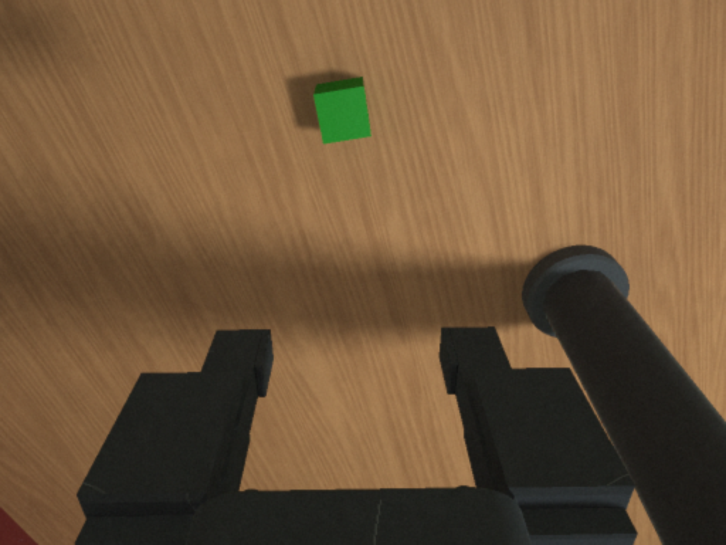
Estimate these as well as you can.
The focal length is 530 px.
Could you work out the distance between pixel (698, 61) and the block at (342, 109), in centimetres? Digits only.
26.4
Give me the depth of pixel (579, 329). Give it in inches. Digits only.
15.8
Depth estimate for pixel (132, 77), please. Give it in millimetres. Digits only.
382
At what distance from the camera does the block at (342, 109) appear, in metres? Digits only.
0.363
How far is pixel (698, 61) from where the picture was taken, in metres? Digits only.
0.385
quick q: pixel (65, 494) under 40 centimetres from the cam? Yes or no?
no
